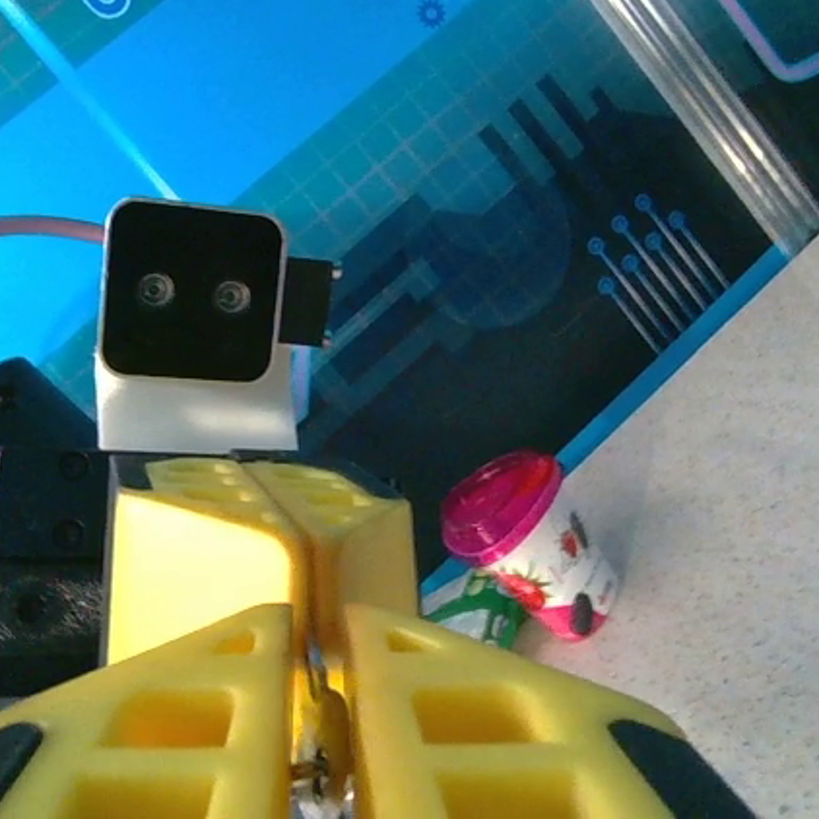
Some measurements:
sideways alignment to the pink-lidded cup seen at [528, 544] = 0.139 metres right.
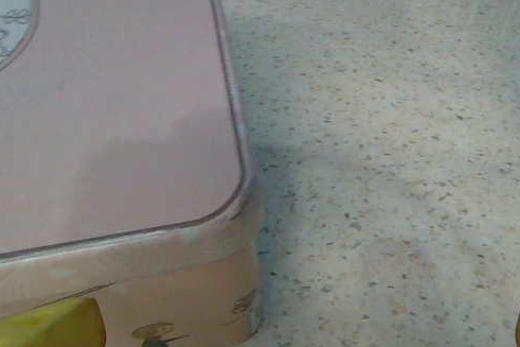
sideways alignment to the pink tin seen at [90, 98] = 0.066 metres left.
